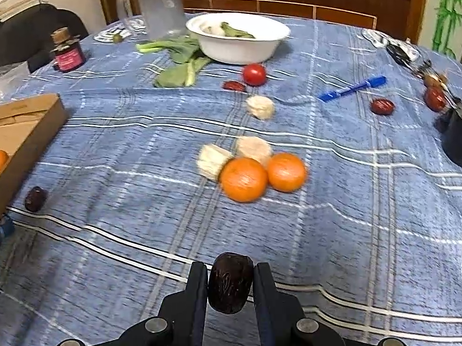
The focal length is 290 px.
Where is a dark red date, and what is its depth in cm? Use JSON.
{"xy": [231, 283], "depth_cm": 11.5}
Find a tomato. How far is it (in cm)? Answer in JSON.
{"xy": [253, 74], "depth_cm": 33.3}
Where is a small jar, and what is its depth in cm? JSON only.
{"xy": [68, 55], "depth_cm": 44.4}
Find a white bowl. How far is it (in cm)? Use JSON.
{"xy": [238, 39], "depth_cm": 32.5}
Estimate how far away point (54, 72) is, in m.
0.466
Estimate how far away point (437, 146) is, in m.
0.250
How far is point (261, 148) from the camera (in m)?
0.244
